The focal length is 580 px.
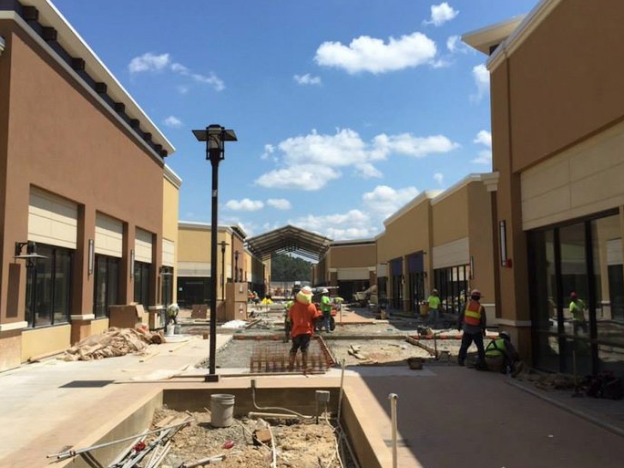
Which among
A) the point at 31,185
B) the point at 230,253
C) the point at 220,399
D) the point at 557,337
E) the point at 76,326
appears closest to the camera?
the point at 220,399

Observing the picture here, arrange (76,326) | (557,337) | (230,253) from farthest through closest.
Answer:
1. (230,253)
2. (76,326)
3. (557,337)

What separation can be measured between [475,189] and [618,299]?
53.0ft

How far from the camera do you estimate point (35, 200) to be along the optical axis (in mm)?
14001

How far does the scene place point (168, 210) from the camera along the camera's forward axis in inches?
1143

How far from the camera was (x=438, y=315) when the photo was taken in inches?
1163

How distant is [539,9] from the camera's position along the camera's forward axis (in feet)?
36.4

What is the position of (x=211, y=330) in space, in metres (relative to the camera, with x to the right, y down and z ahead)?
(-1.85, 1.78, 10.72)

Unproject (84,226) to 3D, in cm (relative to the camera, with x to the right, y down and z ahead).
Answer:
(-660, -21, 1673)

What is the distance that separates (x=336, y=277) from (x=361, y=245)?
15.1ft

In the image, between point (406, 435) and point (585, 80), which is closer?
point (406, 435)

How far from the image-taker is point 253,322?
96.4ft

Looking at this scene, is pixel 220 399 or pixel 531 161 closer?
pixel 220 399

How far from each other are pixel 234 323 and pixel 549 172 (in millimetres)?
19214

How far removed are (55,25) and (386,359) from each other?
11.8 metres

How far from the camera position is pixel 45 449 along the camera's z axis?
20.8 feet

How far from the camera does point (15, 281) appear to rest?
1235 cm

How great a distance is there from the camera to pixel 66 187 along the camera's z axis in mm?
15452

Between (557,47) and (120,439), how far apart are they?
31.5 feet

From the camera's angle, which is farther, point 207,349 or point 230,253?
point 230,253

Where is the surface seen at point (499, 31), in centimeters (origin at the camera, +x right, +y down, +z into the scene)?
(483, -521, 1496)

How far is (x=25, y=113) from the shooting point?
42.8 ft

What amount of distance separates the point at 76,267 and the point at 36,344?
10.4 ft
